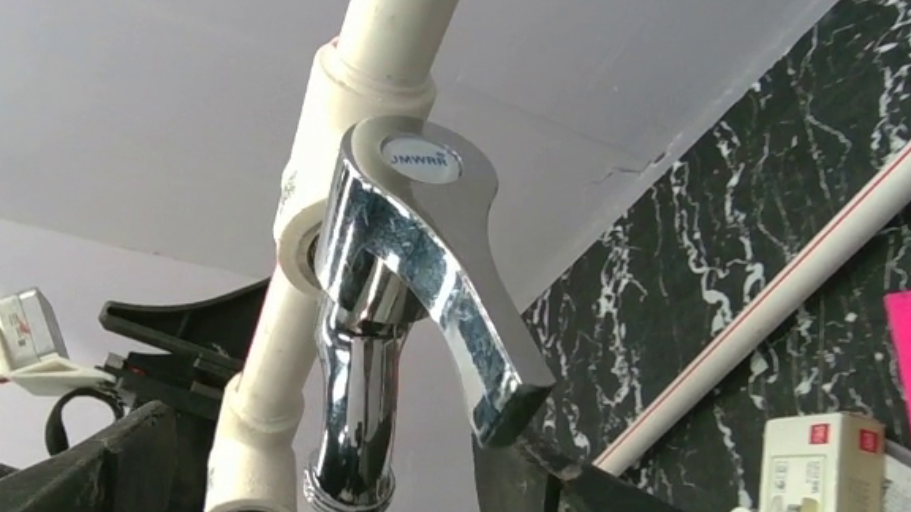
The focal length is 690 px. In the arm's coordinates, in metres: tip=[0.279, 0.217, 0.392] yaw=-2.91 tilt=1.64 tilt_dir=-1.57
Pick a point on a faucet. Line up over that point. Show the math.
Faucet: pixel (404, 267)
Going straight down, the gripper lands: right of the image
Gap right in the image: about 0.046 m (as if seen from straight overhead; perspective puts the point's pixel left of the landing spot)
Gap up in the image: about -0.012 m
Image right, in the arm's axes = (cos(yaw), sin(yaw)) = (cos(-2.91), sin(-2.91)) = (-0.973, -0.230)
Image up, in the arm's axes = (-sin(yaw), cos(yaw)) = (0.230, -0.973)
Move = gap right * image right + gap up * image up = 0.046 * (-0.973, -0.230) + (-0.012) * (0.230, -0.973) = (-0.048, 0.001) m
Goal = tip + move = (0.279, 0.217) + (-0.048, 0.001) = (0.231, 0.218) m
Length of the move = sqrt((-0.048)^2 + 0.001^2) = 0.048 m
Lined up to begin with (within 0.02 m)? 0.048 >= 0.02, so no
